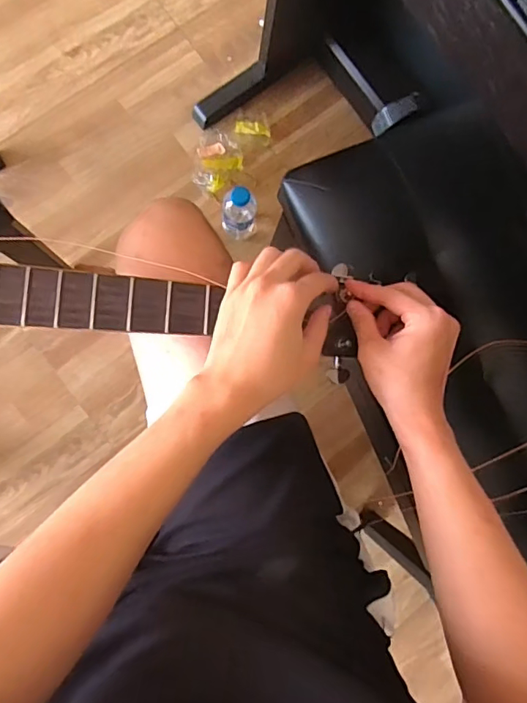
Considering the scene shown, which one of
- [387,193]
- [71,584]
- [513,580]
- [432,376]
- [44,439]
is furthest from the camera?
[44,439]

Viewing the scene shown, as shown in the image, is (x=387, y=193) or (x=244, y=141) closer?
(x=387, y=193)

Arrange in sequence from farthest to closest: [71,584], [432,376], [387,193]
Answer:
1. [387,193]
2. [432,376]
3. [71,584]

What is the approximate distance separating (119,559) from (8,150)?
914 mm

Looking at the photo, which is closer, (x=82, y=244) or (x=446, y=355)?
(x=446, y=355)

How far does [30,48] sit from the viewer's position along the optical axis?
976mm

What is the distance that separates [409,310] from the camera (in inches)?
15.94

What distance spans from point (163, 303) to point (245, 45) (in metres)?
0.822

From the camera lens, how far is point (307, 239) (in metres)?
0.524

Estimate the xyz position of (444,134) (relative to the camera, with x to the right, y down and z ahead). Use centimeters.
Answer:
(18.7, -22.4, 52.5)

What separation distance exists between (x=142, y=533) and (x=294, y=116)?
35.98 inches

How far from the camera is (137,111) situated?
99.5 centimetres

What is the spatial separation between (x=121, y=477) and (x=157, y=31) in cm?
99.3

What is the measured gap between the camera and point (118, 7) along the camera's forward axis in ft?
3.285

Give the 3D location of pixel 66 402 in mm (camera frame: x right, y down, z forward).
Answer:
(-365, 95, 944)

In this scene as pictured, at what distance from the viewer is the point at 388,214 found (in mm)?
518

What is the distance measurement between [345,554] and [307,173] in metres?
0.381

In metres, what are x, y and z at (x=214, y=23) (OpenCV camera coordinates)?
(-0.097, -0.653, 1.011)

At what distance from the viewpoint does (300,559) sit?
43.5cm

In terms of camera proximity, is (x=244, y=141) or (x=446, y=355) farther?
(x=244, y=141)

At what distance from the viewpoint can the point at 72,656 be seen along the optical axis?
30.0cm

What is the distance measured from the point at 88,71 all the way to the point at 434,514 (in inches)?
40.37

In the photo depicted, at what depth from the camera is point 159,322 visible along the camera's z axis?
0.422 metres
